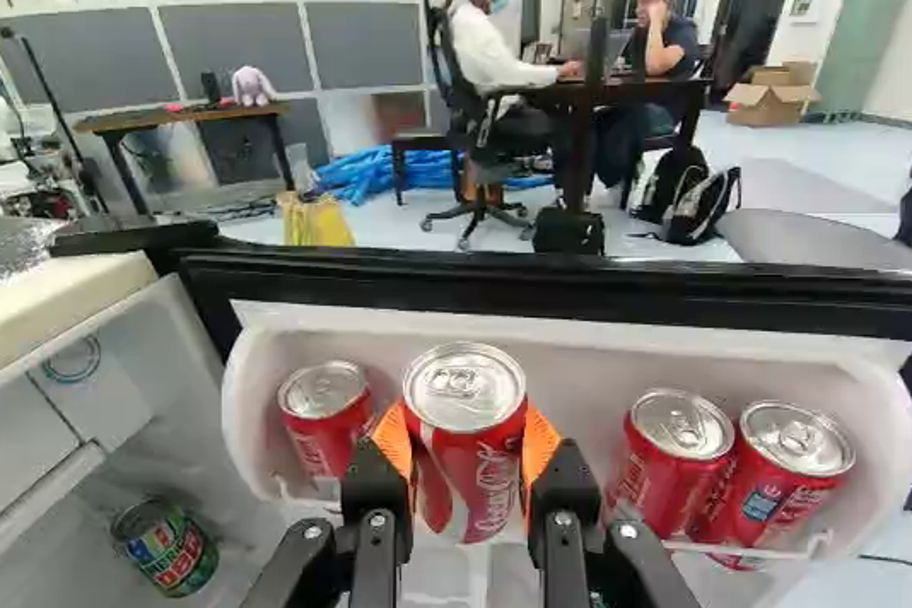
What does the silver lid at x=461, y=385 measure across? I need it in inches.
About 2.1 in
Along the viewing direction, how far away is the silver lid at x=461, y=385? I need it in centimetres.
About 17.8 cm
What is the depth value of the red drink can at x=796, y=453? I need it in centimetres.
About 20.9 cm
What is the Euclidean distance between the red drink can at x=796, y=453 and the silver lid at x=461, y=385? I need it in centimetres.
About 17.9 cm
